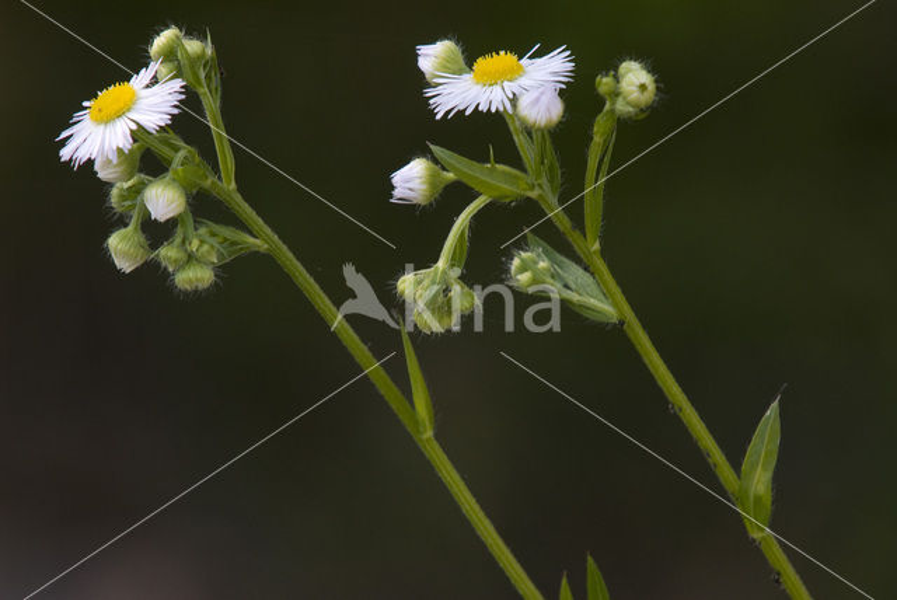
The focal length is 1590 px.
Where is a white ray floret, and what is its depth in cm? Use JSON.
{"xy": [498, 82], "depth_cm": 19.2}
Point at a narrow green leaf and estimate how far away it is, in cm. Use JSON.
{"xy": [760, 471], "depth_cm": 18.9}
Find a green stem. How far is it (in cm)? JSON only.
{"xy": [593, 168], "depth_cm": 18.9}
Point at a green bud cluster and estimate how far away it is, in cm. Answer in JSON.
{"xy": [436, 297], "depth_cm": 19.7}
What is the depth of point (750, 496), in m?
0.19
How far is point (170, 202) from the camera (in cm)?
18.9
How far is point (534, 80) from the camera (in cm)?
18.9
